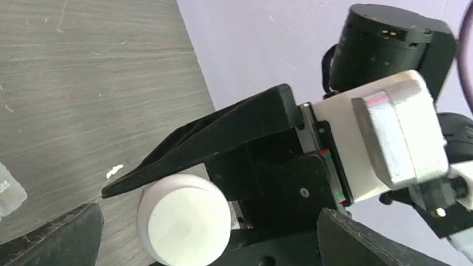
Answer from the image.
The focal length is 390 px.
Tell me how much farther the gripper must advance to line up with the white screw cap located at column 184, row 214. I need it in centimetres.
1.8 cm.
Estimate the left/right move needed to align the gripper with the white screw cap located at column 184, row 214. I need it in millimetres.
Left by 12 mm.
